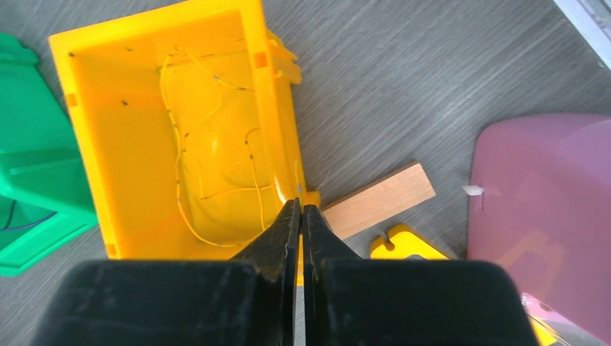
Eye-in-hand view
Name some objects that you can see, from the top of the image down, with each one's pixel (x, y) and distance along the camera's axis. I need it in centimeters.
- yellow plastic bin: [181, 114], 23.9 cm
- wooden block: [405, 188], 21.2 cm
- green plastic bin: [46, 202], 20.7 cm
- pink plastic container: [542, 214], 14.3 cm
- yellow plastic part: [404, 243], 21.5 cm

